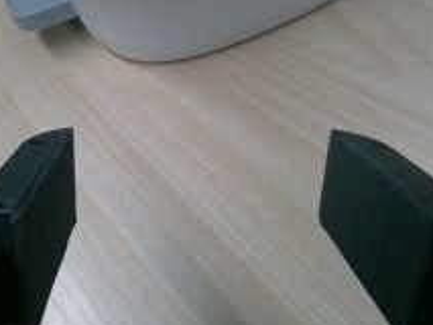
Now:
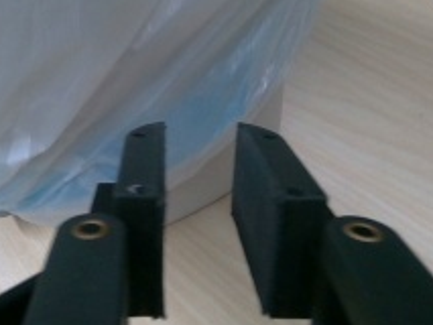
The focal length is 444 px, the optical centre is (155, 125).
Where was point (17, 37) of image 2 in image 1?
out of view
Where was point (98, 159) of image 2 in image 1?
out of view
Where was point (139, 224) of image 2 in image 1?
on the gripper
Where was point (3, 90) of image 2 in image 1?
out of view
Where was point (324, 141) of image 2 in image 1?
out of view
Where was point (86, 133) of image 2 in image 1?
out of view
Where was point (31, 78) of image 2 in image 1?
out of view
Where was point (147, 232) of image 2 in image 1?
on the gripper
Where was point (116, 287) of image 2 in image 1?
on the gripper
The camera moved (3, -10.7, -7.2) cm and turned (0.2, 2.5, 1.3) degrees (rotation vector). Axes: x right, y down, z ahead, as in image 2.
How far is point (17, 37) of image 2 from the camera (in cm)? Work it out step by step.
Match in image 1: out of view, so can't triangulate
Estimated depth ~ 12.0 cm
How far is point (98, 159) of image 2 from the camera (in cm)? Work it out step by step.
Match in image 1: out of view, so can't triangulate
Estimated depth ~ 18.3 cm
